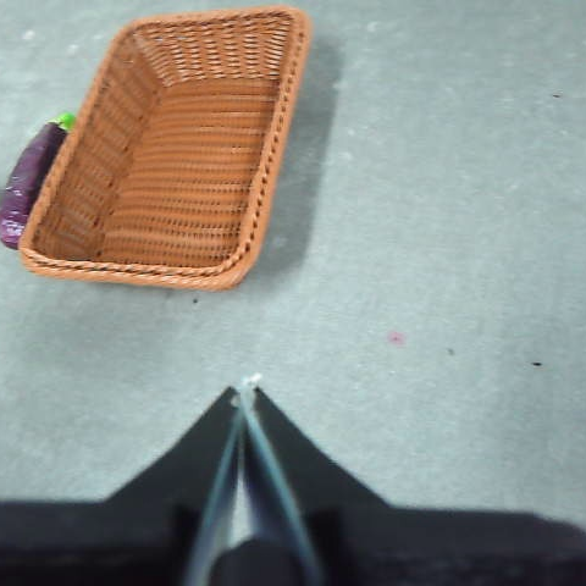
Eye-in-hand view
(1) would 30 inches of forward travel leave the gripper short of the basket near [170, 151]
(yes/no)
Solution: no
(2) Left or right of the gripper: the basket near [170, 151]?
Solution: left
